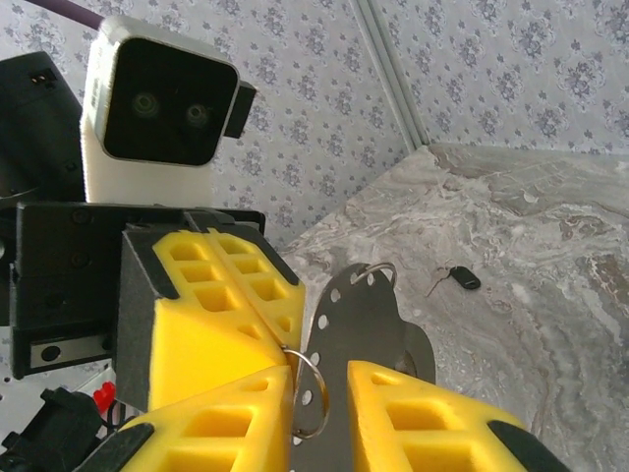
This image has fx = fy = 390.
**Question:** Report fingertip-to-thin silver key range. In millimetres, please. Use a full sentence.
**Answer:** The gap from the gripper tips to the thin silver key is around 430 millimeters.

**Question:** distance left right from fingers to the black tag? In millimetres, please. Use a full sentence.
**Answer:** Centering the tool tip on the black tag calls for a sideways translation of 179 millimeters right.

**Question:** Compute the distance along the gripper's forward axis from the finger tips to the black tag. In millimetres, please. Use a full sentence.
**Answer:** The axial distance from the jaws to the black tag is 333 millimeters.

